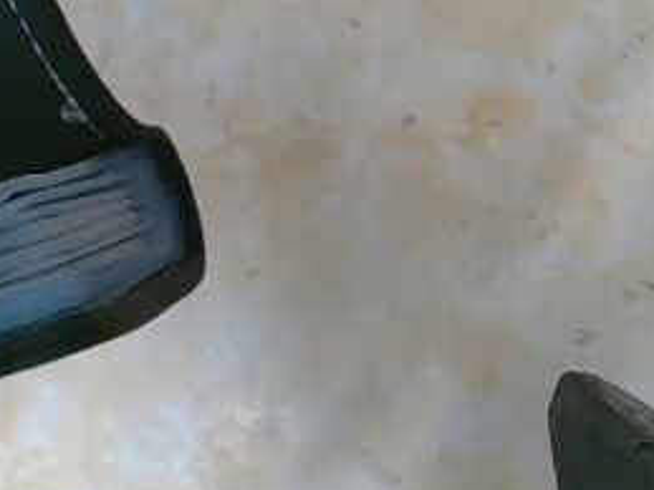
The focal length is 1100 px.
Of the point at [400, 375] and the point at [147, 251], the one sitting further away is the point at [400, 375].
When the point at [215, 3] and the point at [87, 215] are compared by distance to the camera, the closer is the point at [87, 215].
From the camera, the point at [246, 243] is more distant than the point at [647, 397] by 5 centimetres.
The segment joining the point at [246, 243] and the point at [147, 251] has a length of 14 centimetres.
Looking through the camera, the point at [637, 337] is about 20 centimetres away.
